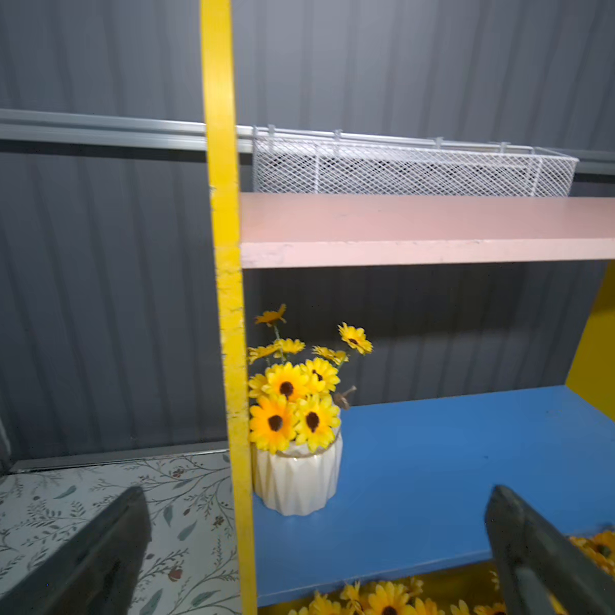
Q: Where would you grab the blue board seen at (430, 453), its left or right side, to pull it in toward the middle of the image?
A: left
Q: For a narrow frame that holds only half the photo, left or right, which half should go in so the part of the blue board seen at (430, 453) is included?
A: right
